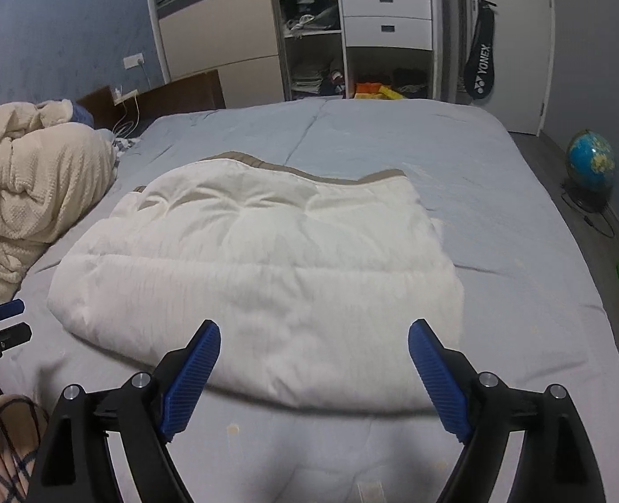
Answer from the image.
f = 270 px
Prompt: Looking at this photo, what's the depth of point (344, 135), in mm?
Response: 640 mm

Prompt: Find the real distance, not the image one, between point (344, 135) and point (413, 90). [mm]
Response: 1187 mm

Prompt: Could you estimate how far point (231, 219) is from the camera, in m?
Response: 0.25 m

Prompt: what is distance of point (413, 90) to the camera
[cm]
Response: 141 cm

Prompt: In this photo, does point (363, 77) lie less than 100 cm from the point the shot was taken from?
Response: no

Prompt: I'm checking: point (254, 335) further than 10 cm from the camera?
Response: yes

